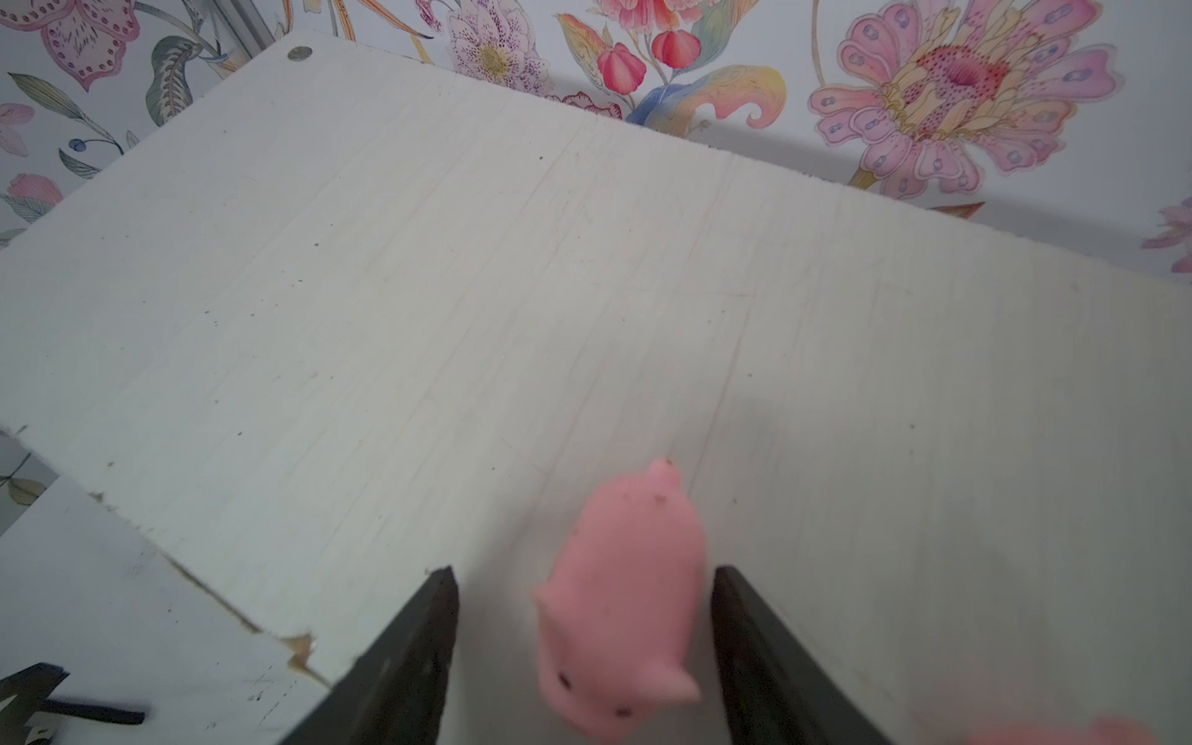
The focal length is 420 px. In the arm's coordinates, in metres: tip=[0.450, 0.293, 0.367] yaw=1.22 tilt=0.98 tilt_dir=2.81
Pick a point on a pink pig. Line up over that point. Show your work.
Pink pig: at (619, 600)
Where the gripper would land: (577, 590)
Offset right in the picture ≈ 0.009 m
Offset up in the picture ≈ -0.002 m
Picture right, in the arm's axes = (cos(yaw), sin(yaw)) = (cos(1.22), sin(1.22)) = (0.344, 0.939)
Picture up, in the arm's axes = (-sin(yaw), cos(yaw)) = (-0.939, 0.344)
Move = offset right × picture right + offset up × picture up = 0.009 × (0.344, 0.939) + (-0.002) × (-0.939, 0.344) = (0.005, 0.008) m
Target = tip + move = (0.450, 0.293) + (0.005, 0.008) = (0.455, 0.301) m
Length of the move = √(0.005² + 0.008²) = 0.009 m
Lined up before the move (within 0.02 m)? 0.009 < 0.02, so yes
